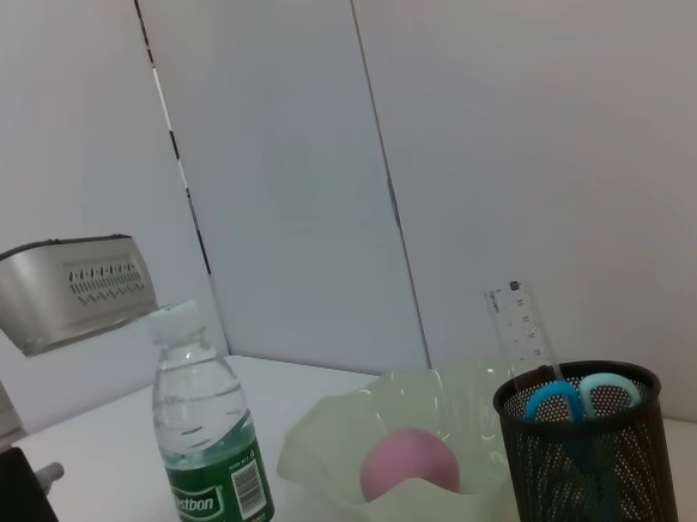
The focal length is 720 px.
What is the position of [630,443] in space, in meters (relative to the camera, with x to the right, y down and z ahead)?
(0.134, 0.087, 0.347)

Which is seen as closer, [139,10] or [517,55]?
[517,55]

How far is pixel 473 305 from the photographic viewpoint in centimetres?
66.9

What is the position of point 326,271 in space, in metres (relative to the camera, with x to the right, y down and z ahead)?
(-0.025, 0.012, 0.825)

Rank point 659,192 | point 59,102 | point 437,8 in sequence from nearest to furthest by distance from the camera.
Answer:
point 659,192, point 437,8, point 59,102

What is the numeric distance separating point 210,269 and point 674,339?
2.195 ft

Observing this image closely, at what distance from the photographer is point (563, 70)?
1.733 ft

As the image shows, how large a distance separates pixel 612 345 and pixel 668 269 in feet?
0.272

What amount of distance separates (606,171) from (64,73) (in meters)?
0.681

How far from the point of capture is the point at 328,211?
78.9 cm

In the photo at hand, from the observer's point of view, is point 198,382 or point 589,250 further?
point 589,250

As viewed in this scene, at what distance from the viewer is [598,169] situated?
53.2 centimetres

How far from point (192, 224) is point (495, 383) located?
564 millimetres

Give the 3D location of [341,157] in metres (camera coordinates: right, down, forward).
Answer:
(-0.007, -0.106, 0.744)

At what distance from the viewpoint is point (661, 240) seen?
512 mm

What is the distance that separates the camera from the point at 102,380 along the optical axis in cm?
95.2

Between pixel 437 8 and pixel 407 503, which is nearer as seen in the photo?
pixel 407 503

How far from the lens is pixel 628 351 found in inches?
21.99

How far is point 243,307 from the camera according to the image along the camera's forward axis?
3.262ft

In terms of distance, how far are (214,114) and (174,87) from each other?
0.095 metres

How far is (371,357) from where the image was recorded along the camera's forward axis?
2.657ft

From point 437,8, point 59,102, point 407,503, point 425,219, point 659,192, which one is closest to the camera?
point 407,503

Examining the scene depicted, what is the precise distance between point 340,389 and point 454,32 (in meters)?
0.393
